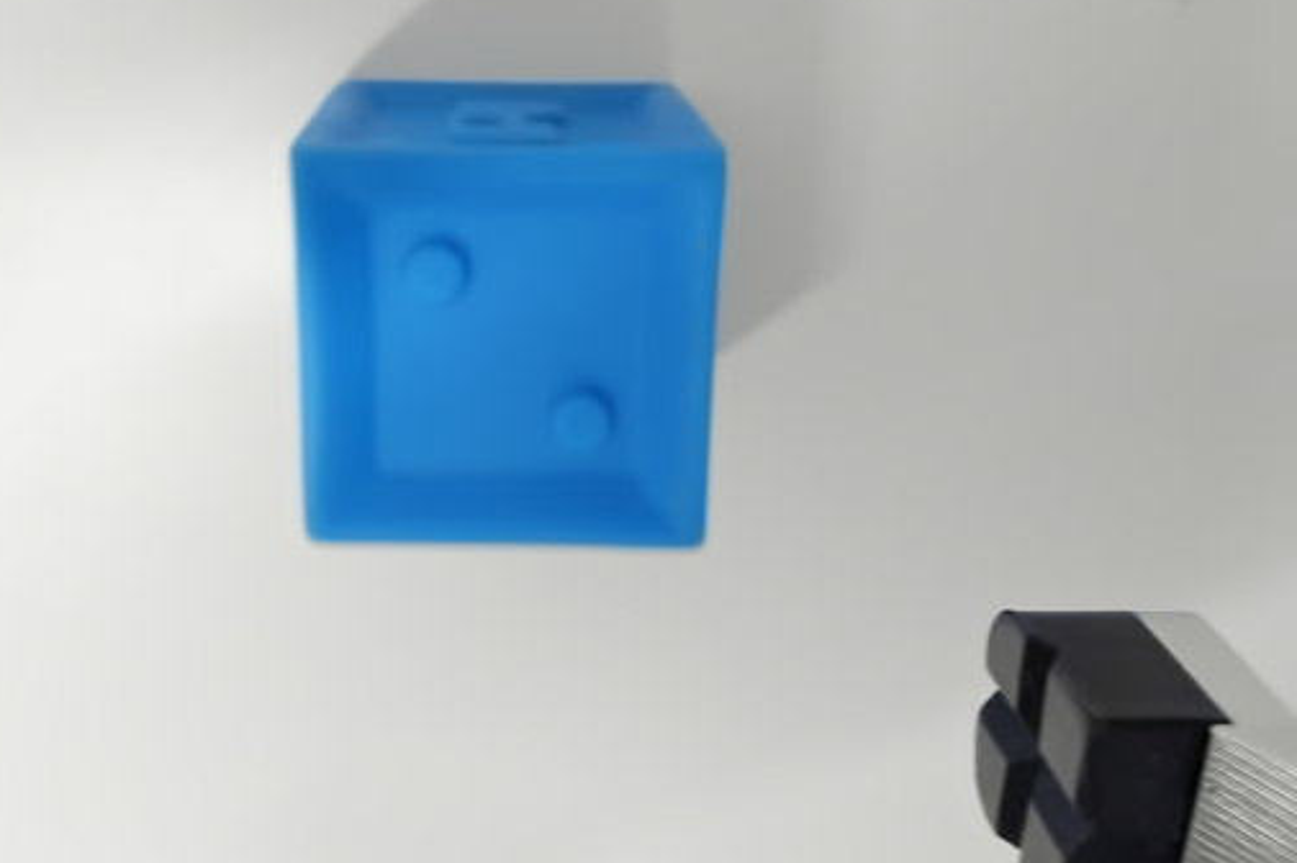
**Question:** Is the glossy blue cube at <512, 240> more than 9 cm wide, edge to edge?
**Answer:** no

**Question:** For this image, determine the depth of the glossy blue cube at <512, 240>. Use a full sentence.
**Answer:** In this image, the depth of the glossy blue cube at <512, 240> is roughly 16.3 cm.

